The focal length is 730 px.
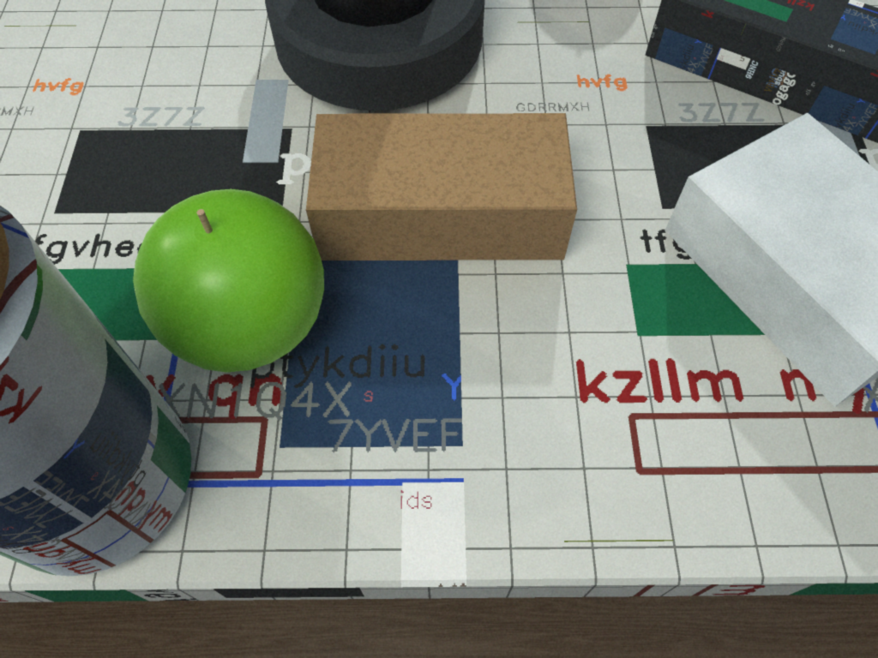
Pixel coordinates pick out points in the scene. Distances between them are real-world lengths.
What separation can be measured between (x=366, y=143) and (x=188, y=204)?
8.3 cm

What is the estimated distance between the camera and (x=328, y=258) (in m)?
0.324

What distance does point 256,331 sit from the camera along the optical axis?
0.258m

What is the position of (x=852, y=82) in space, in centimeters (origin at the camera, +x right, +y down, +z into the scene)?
(19.3, -11.5, 34.2)

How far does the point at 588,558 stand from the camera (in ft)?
0.864

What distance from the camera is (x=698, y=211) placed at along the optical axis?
306 mm

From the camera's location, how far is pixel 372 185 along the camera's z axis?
0.300m

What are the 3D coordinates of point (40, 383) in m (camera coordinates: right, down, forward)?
(-0.095, 0.013, 0.174)

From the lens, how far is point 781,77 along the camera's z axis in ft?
1.178

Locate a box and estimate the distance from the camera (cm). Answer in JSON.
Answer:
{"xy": [442, 187], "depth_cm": 29.9}

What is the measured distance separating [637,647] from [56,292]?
92.9 centimetres

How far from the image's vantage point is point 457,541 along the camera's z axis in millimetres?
266

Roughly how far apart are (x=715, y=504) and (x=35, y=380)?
228 mm

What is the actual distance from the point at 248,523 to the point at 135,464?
56 mm

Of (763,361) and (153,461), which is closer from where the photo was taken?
(153,461)

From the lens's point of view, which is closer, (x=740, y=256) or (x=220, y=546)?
(x=220, y=546)

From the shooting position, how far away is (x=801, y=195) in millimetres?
296

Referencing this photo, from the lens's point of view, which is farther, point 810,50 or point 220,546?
point 810,50
